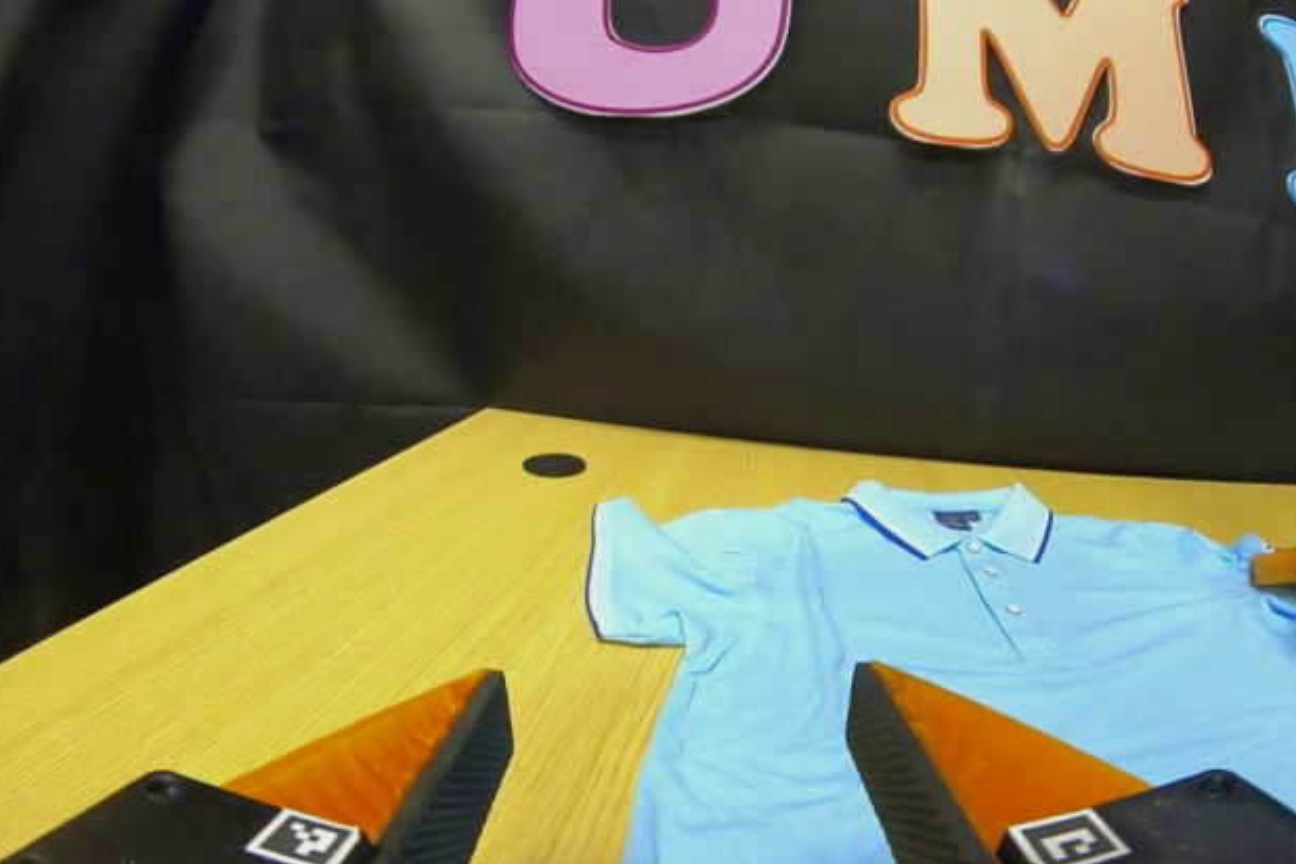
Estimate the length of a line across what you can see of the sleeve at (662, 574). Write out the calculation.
Real span ≈ 9.1 cm
Edges: (588, 567), (744, 583)
Span in pixels = √((744 − 588)² + (583 − 567)²) = 157 px
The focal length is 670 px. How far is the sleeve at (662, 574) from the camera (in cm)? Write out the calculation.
Depth = focal length × real span ÷ span in pixels = 670 × 9.1 ÷ 157 = 38.8 cm
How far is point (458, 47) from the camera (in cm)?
54.6
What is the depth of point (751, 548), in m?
0.421
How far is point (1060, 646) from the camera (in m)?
0.306
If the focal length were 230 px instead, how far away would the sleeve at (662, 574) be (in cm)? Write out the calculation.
Depth = focal length × real span ÷ span in pixels = 230 × 9.1 ÷ 157 = 13.3 cm
